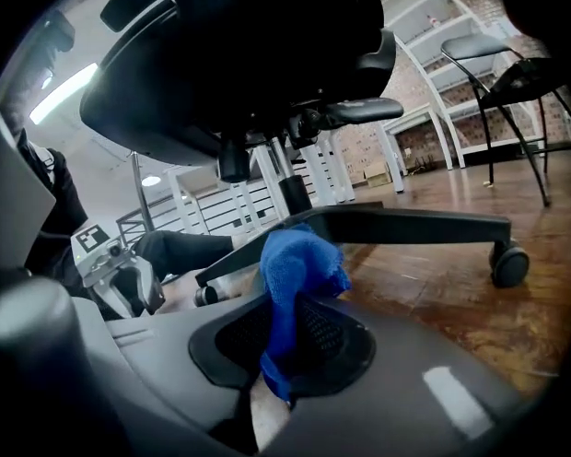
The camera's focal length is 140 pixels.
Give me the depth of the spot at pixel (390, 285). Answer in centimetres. 21.0 centimetres
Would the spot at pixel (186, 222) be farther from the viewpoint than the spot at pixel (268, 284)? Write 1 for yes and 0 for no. 1
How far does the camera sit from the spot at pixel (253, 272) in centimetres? 49.8 centimetres
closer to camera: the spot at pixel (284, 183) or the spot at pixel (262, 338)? The spot at pixel (262, 338)
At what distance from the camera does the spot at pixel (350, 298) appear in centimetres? 22.4 centimetres
